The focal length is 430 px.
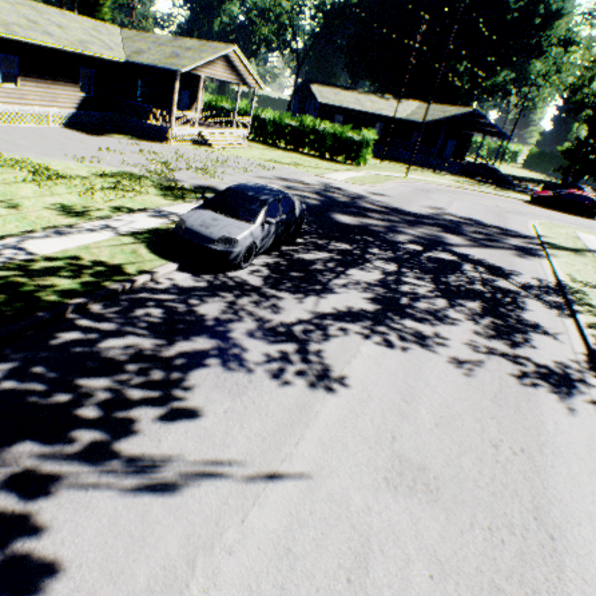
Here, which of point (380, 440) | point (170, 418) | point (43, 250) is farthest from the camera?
point (43, 250)

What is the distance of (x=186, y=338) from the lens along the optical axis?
7215 mm

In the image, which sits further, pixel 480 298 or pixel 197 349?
pixel 480 298

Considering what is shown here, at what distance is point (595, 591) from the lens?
510cm

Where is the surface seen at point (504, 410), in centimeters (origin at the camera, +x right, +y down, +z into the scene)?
(334, 181, 773)

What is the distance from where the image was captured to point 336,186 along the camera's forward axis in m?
24.1

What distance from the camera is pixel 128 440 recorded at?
5.04 m

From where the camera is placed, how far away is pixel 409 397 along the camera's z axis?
24.1ft

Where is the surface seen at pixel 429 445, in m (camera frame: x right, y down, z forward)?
(1.77, 2.02, 6.43)

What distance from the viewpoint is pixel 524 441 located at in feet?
23.3

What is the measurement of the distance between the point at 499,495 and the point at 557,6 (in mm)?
76269

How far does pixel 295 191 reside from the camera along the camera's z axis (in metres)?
20.3

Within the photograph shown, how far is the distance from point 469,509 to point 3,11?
28575mm

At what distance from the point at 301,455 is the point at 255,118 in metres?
36.9

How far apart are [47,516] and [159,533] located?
1.08 meters

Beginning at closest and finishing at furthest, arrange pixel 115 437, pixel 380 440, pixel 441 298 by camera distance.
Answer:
pixel 115 437 < pixel 380 440 < pixel 441 298

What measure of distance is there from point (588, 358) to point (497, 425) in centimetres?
471

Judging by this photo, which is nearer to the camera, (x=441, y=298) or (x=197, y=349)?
(x=197, y=349)

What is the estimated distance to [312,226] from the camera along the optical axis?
50.6 ft

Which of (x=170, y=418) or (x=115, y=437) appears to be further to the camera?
(x=170, y=418)

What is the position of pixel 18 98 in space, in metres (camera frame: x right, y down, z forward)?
(-15.06, -10.74, 20.50)

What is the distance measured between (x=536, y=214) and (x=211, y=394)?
101 ft

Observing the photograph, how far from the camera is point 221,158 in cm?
2527
